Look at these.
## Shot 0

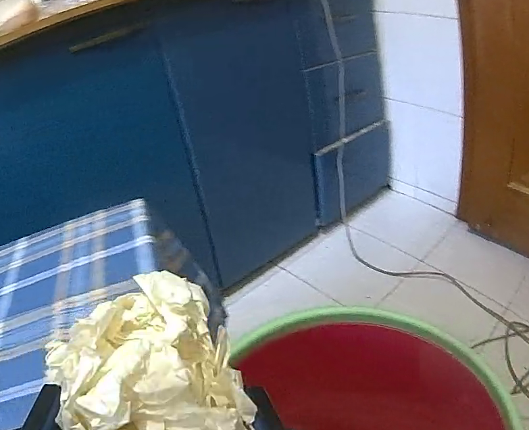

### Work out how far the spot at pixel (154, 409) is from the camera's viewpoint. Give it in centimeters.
9 cm

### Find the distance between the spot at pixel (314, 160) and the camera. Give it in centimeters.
117 cm

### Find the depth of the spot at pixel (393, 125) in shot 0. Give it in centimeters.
136 cm

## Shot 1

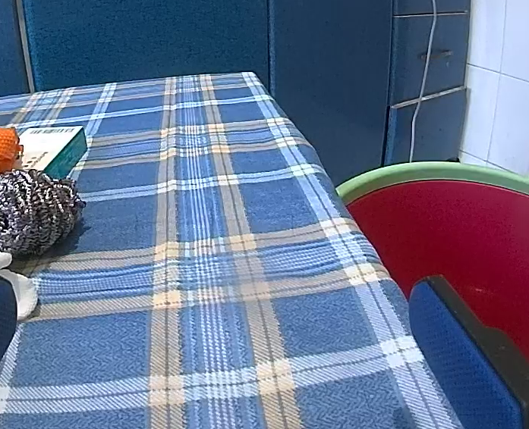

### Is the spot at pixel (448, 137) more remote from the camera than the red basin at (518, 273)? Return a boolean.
true

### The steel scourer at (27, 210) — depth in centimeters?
20 cm

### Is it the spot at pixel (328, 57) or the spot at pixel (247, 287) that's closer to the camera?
the spot at pixel (247, 287)

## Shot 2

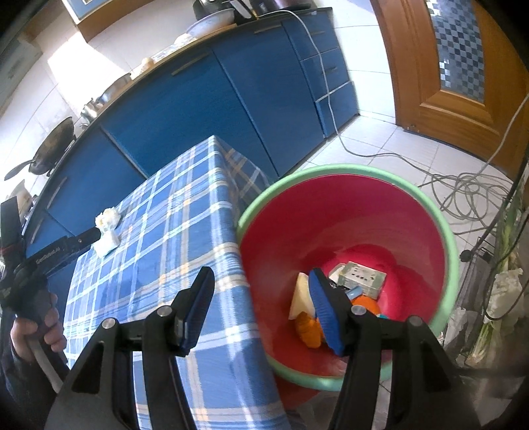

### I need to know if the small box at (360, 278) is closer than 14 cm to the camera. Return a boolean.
false

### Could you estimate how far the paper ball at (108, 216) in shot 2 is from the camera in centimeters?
35 cm

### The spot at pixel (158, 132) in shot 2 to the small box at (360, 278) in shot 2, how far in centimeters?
72 cm

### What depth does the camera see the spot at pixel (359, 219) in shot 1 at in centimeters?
33 cm

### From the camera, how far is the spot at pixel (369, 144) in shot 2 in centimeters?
96 cm

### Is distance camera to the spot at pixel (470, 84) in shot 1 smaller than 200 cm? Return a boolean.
true

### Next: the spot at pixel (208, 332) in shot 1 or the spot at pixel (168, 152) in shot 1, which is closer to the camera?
the spot at pixel (208, 332) in shot 1

